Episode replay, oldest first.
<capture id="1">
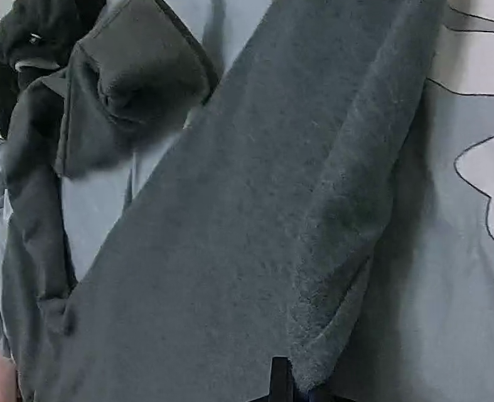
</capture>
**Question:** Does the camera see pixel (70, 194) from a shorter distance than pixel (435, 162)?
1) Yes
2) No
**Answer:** 2

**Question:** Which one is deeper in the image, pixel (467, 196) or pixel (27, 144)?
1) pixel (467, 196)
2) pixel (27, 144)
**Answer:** 2

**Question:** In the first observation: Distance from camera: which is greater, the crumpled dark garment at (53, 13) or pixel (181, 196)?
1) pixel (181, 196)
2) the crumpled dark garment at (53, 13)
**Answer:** 2

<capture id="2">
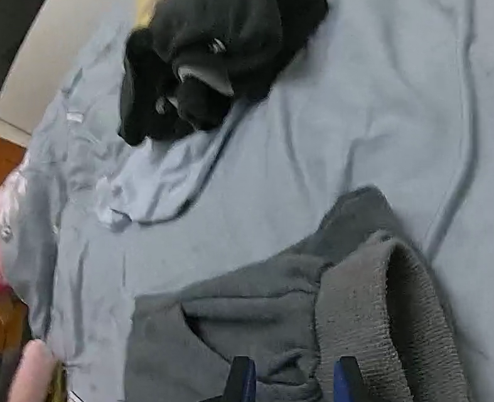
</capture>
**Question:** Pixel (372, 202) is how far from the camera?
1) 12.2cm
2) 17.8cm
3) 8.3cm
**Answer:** 2

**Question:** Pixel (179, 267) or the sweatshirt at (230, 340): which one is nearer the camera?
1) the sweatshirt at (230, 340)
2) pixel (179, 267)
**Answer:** 1

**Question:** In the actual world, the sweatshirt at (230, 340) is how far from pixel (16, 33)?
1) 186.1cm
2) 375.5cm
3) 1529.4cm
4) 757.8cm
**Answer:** 1

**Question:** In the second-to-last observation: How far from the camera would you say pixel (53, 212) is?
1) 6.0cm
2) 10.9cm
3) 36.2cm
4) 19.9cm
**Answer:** 3

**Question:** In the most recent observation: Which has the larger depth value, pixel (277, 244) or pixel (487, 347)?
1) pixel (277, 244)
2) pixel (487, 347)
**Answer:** 1

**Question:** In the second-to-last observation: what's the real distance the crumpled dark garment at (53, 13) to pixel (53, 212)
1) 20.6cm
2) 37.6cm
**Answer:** 1

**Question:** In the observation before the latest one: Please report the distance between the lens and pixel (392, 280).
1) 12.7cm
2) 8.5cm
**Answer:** 1

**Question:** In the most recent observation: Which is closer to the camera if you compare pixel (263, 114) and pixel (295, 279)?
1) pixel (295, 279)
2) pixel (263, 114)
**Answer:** 1

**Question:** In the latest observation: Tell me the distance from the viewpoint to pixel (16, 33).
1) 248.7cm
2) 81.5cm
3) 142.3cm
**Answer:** 3

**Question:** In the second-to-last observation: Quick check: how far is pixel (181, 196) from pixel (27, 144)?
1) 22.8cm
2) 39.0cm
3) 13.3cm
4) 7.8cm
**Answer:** 1

